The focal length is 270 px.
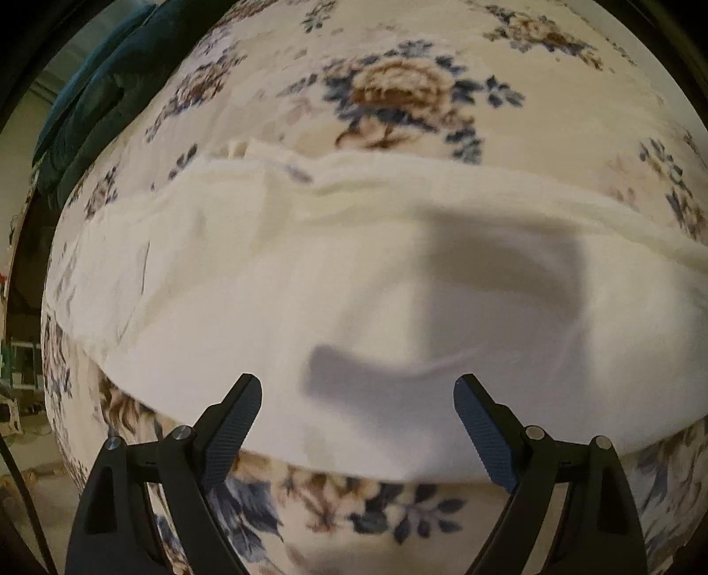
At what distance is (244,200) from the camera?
0.640 ft

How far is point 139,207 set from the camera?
0.256 m

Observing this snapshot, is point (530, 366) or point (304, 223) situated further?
point (304, 223)

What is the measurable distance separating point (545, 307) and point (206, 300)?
242 millimetres

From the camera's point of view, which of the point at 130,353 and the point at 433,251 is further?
the point at 130,353

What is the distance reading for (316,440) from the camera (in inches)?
5.85

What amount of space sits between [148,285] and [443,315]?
26.7 cm

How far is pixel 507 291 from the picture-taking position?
0.147 meters

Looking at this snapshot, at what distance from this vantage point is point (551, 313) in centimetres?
13.9

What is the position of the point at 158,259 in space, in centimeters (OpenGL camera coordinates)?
(-19.7, 4.0, -21.8)

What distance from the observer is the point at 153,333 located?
20.0 centimetres

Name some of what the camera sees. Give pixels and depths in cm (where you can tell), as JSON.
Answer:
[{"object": "floral blanket", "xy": [399, 88], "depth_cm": 20.0}, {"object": "dark teal cloth", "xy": [106, 97]}]

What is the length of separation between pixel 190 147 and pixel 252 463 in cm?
34.9

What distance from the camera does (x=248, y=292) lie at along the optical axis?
18.2 cm

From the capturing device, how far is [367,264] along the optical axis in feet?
0.543

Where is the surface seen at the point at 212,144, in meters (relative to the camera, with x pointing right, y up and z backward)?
(-0.162, 0.175, -0.239)

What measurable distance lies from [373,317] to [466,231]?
7.9 centimetres

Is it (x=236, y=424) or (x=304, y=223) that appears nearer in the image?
(x=236, y=424)
